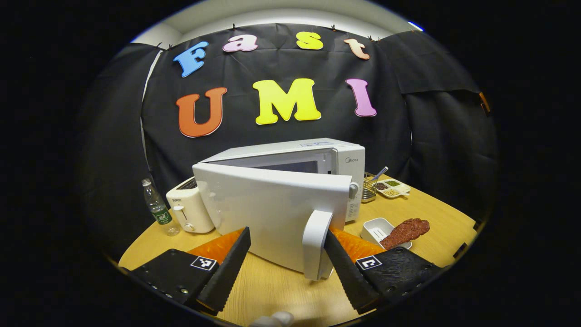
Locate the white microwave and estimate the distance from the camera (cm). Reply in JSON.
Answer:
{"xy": [313, 156], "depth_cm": 30.8}

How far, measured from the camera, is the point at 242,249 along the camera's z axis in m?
0.104

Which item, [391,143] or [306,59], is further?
[391,143]

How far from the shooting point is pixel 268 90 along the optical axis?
0.651 metres

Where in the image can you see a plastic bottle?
(156,209)

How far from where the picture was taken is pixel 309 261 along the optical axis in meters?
0.126

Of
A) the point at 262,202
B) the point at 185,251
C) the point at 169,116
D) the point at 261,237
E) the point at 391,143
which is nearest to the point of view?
the point at 262,202

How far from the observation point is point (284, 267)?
22.8 cm

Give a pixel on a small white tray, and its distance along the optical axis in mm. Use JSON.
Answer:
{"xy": [375, 230], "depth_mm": 296}

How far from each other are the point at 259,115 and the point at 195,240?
25.85 inches

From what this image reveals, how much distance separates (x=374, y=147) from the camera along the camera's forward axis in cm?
76.3

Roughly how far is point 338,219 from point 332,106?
748mm

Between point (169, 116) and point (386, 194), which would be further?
point (169, 116)

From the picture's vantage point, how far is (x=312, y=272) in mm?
134

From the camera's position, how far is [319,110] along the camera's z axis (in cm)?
70.9

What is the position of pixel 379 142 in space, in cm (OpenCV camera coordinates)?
(56.2, -16.1, 75.9)

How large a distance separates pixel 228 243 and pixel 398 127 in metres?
1.089

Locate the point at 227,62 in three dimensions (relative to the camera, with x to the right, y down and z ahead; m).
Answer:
(-0.344, -0.656, 0.566)

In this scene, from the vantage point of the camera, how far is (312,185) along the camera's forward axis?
0.131 meters

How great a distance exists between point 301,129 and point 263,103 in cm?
24.5

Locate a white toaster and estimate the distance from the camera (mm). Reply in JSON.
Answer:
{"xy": [188, 210], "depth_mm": 306}
